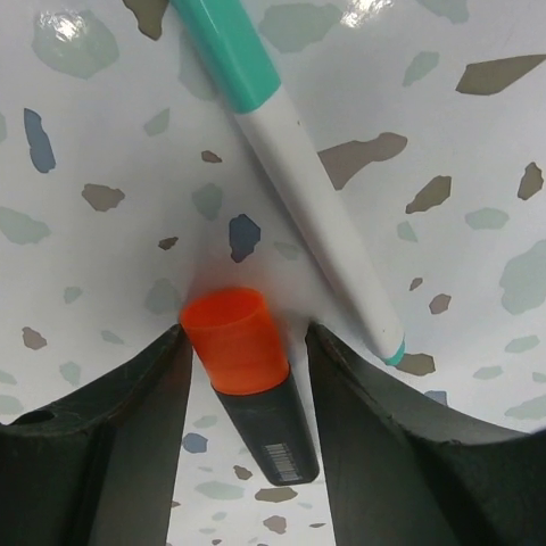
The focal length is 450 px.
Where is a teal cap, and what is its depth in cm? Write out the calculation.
Pixel: (233, 55)
Edges: (204, 60), (255, 32)
Span in the image = √((255 - 204)² + (60 - 32)²) = 58 px
Physical span ≈ 1.2 cm
Distance = focal length · physical span / span in the image = 450 · 1.2 / 58 = 9.3 cm
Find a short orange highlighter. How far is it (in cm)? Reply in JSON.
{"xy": [239, 341], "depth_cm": 13.0}
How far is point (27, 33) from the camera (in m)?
0.10
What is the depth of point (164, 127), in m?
0.11
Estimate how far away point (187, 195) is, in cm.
12.0
